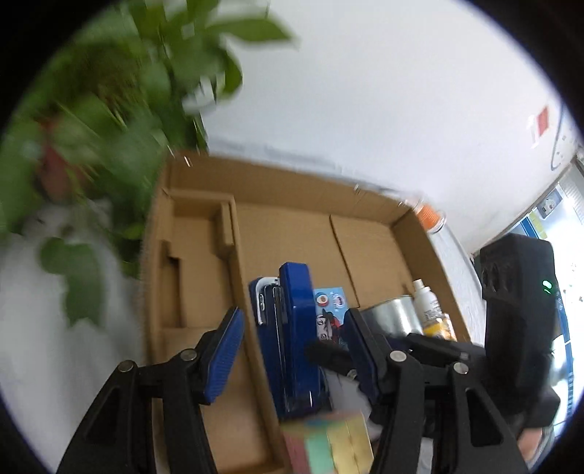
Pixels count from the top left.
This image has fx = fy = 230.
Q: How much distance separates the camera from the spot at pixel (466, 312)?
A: The depth is 45.1 centimeters.
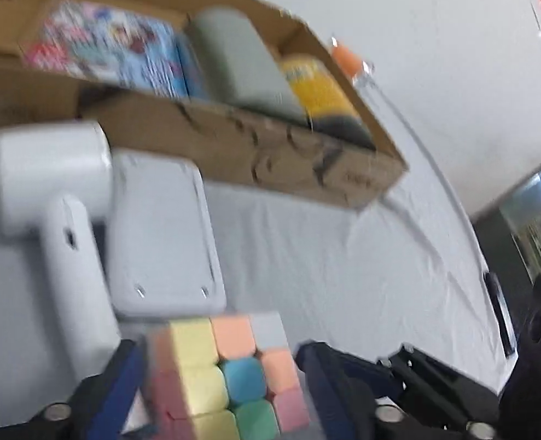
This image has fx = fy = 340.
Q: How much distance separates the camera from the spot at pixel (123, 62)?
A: The depth is 23.1 centimeters.
